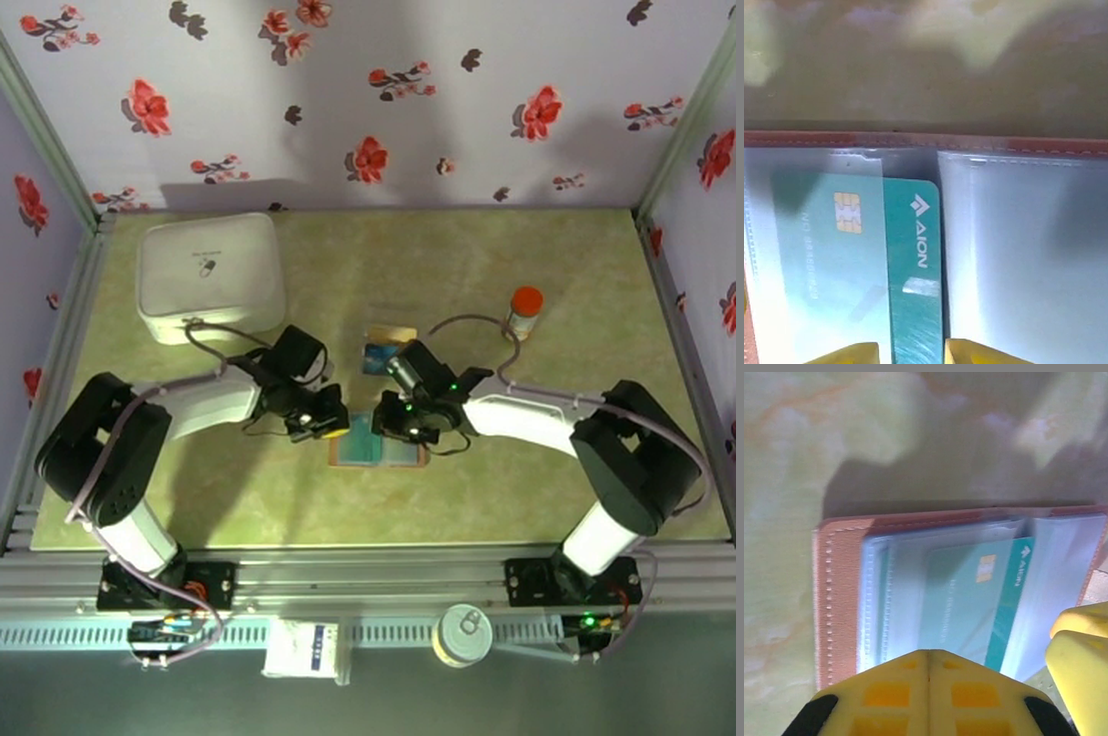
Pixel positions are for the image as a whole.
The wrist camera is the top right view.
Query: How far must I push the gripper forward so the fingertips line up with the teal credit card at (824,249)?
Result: 0.037m
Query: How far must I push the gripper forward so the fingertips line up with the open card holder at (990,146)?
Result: 0.028m
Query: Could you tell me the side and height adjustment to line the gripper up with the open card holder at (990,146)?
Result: right by 0.018m, then up by 0.039m
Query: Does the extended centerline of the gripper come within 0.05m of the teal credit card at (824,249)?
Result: yes
